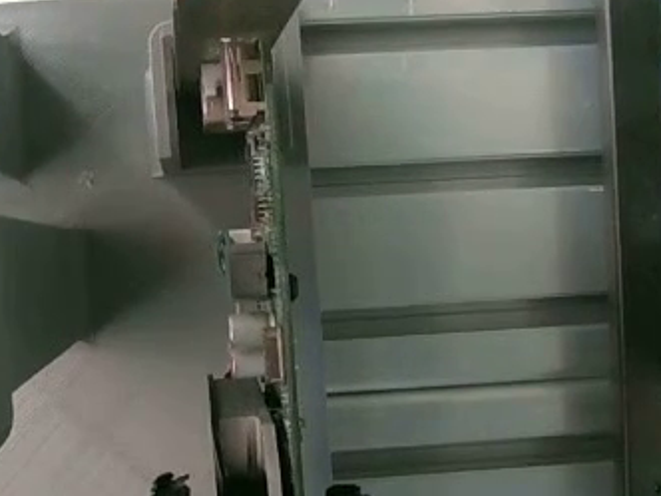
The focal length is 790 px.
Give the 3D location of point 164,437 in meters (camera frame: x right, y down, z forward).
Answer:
(-0.045, 0.052, 0.209)

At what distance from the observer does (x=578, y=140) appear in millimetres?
233

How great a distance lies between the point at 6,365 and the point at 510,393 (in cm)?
17.5

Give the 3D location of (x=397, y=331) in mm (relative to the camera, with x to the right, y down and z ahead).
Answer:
(18, 24, 225)

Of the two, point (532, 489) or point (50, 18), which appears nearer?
point (50, 18)

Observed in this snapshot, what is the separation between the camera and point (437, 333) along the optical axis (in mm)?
227

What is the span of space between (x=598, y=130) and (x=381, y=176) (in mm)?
63

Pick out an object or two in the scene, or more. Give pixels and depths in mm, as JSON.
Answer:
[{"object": "gpu", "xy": [261, 232], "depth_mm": 139}]

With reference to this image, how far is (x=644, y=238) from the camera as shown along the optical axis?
21.7 cm

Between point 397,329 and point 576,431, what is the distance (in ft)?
0.194

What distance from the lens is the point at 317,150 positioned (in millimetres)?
222

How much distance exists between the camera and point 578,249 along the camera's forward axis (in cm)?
23.3

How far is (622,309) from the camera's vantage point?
8.55 inches

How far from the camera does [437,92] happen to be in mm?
227

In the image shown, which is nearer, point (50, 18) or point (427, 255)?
point (50, 18)

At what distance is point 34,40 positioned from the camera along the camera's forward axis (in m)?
0.203

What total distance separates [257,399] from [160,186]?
0.284 ft

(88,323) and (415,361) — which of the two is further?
(415,361)
